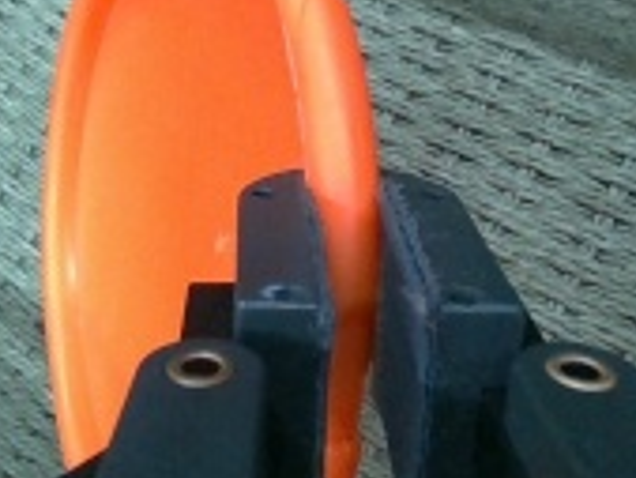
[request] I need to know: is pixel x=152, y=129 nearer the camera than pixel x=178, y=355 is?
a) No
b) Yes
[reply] a)
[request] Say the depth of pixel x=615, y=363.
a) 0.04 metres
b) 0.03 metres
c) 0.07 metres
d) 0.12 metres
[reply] c)
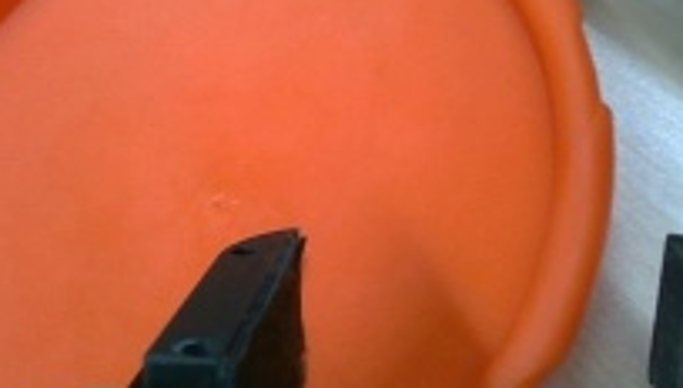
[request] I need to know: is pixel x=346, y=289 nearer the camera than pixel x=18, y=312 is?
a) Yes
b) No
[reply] a)
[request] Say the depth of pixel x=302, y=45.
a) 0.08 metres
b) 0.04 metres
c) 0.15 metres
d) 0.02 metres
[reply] c)
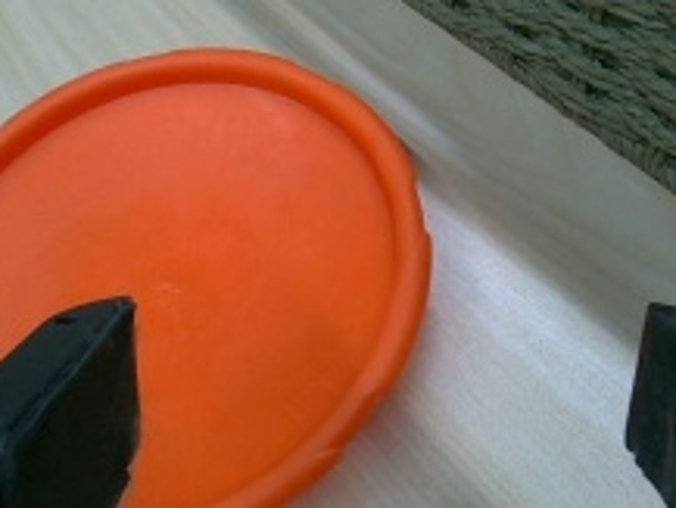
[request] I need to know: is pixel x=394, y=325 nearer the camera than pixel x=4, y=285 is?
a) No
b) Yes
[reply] b)
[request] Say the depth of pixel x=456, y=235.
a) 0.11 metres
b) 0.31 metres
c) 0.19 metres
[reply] c)
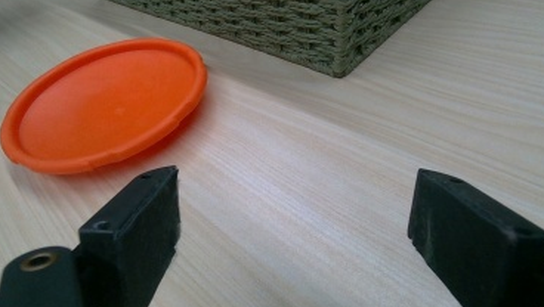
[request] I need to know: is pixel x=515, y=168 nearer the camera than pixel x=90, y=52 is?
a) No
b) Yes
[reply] b)
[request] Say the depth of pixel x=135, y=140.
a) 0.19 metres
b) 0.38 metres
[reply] a)
